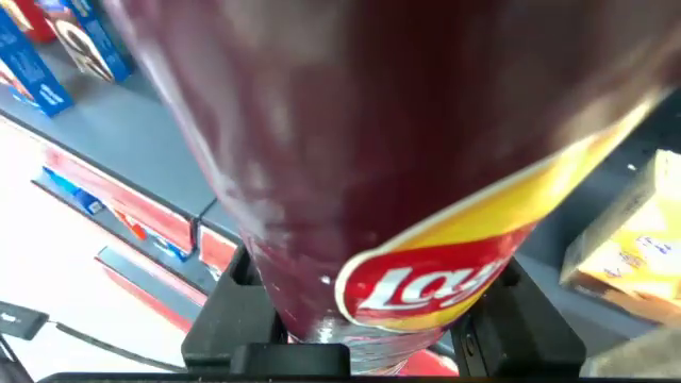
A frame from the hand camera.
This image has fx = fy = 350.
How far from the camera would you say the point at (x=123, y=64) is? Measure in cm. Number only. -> 54.7
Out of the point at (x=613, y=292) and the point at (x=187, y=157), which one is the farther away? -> point at (x=187, y=157)
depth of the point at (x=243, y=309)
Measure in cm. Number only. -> 8.1
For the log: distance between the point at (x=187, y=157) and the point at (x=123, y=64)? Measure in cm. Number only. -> 24.3
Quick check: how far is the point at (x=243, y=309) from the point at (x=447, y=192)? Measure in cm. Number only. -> 6.0
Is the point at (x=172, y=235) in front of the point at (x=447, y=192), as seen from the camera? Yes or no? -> no
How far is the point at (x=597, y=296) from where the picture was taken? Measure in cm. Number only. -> 29.1
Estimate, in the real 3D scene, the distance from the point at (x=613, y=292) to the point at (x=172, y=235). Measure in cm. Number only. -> 43.1
